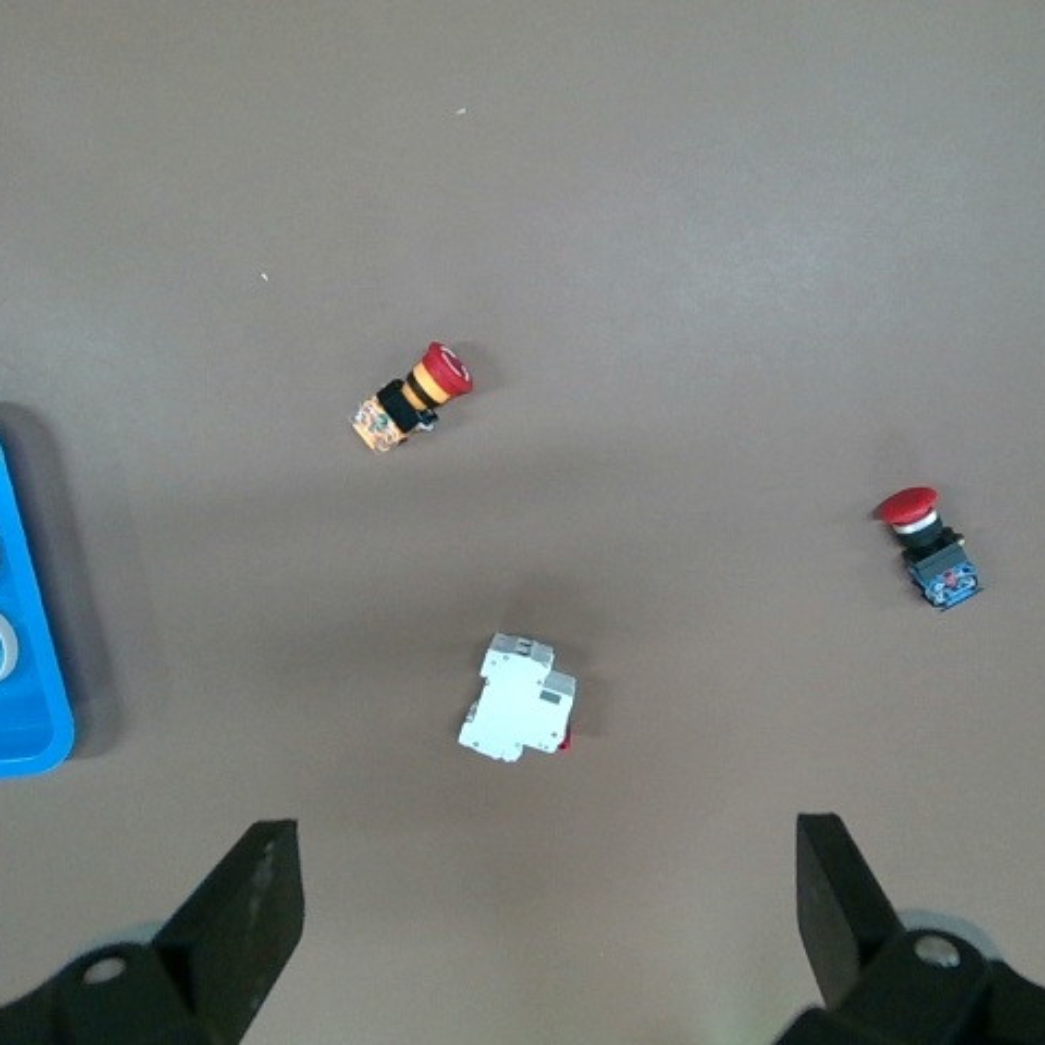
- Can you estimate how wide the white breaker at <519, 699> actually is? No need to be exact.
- Around 62 mm.
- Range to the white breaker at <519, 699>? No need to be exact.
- Around 571 mm.
